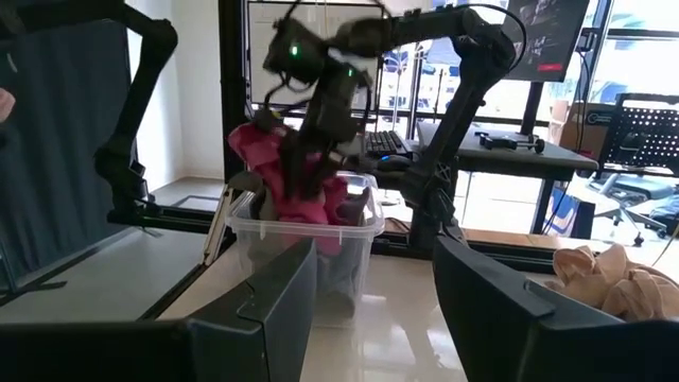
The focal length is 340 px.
### Let me know whether the surface at (486, 291) is farther from the camera than 0.1 m. Return a boolean.
False

### dist the surface at (561, 136) to the surface at (486, 291)? Reply in plain English.
My estimate is 2.50 m.

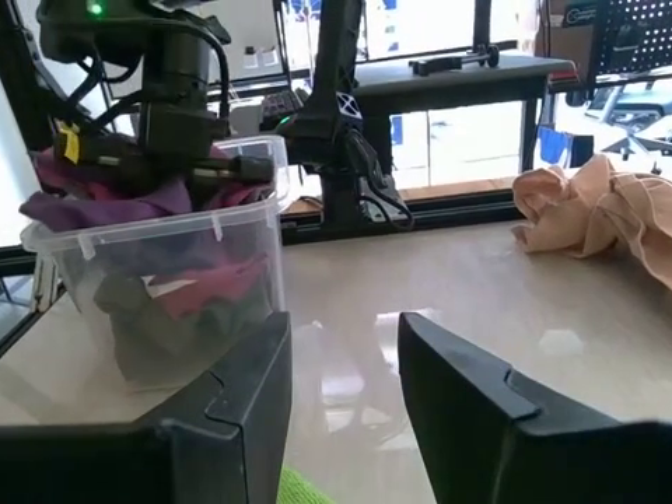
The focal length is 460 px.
### Let me know whether the surface at (290, 223) is farther from the camera than 1.3 m. Return a boolean.
False

### dist the surface at (374, 458) to the surface at (508, 123)? Reply in plain English.
My estimate is 3.24 m.

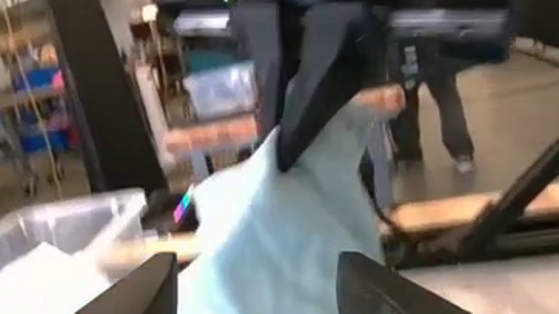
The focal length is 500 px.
### Let me know whether the surface at (285, 137) is farther from the camera than 0.4 m. Return a boolean.
False

### dist the surface at (285, 137) to the surface at (376, 307)? Reply in plain English.
My estimate is 0.14 m.

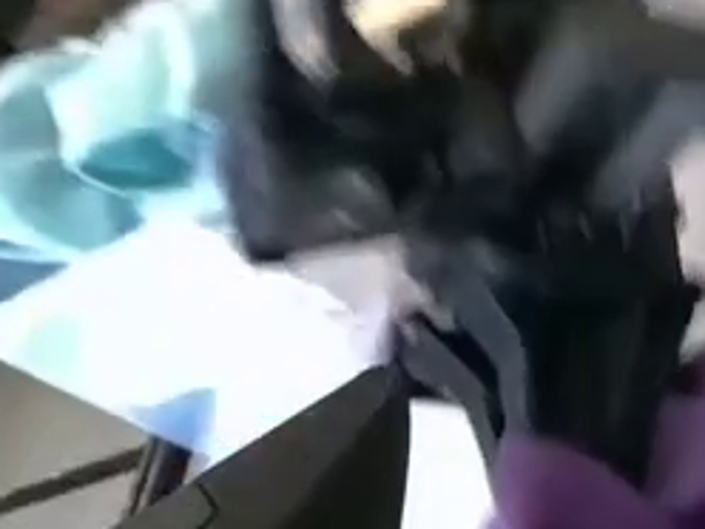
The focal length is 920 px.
### Let me know whether the surface at (626, 408) is farther from the camera than 0.5 m. Return a boolean.
False

### dist the surface at (217, 297) to the surface at (626, 408)? Reply in plain English.
My estimate is 0.24 m.

